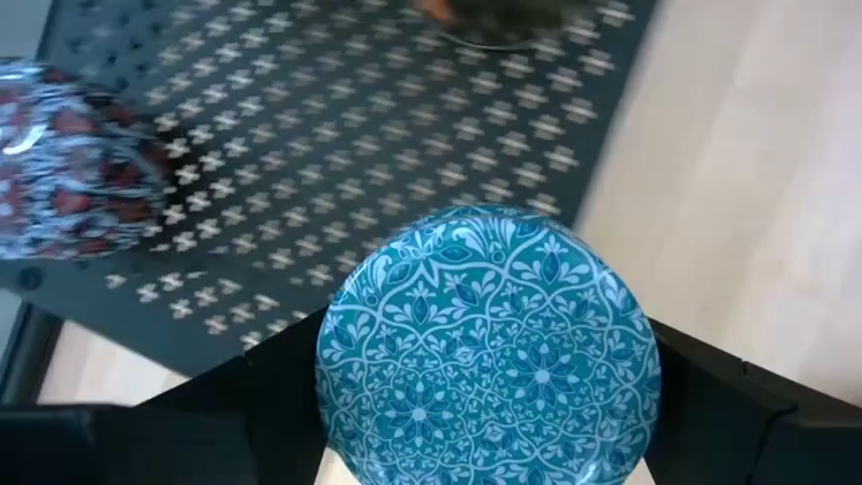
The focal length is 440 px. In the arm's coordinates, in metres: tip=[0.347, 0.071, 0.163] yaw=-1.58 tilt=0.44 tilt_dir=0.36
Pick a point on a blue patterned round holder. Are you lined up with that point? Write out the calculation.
Blue patterned round holder: at (488, 352)
Where the gripper would land: (475, 323)
Offset right in the image ≈ 0.005 m
Offset up in the image ≈ -0.001 m
Image right, in the arm's axes = (cos(yaw), sin(yaw)) = (cos(-1.58), sin(-1.58)) = (-0.009, -1.000)
Image up, in the arm's axes = (-sin(yaw), cos(yaw)) = (1.000, -0.009)
Move = offset right · image right + offset up · image up = 0.005 · (-0.009, -1.000) + (-0.001) · (1.000, -0.009) = (-0.001, -0.005) m
New position = tip + move = (0.347, 0.071) + (-0.001, -0.005) = (0.346, 0.066) m
Distance to move = √((-0.001)² + (-0.005)²) = 0.005 m
Lined up (within 0.02 m)? 0.005 < 0.02, so yes
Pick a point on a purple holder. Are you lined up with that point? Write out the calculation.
Purple holder: at (61, 160)
Where the gripper would land: (475, 323)
Offset right in the image ≈ -0.124 m
Offset up in the image ≈ 0.046 m
Image right, in the arm's axes = (cos(yaw), sin(yaw)) = (cos(-1.58), sin(-1.58)) = (-0.009, -1.000)
Image up, in the arm's axes = (-sin(yaw), cos(yaw)) = (1.000, -0.009)
Move = offset right · image right + offset up · image up = -0.124 · (-0.009, -1.000) + 0.046 · (1.000, -0.009) = (0.047, 0.124) m
New position = tip + move = (0.347, 0.071) + (0.047, 0.124) = (0.394, 0.195) m
Distance to move = √(0.047² + 0.124²) = 0.133 m
Lined up (within 0.02 m)? 0.133 ≥ 0.02, so no
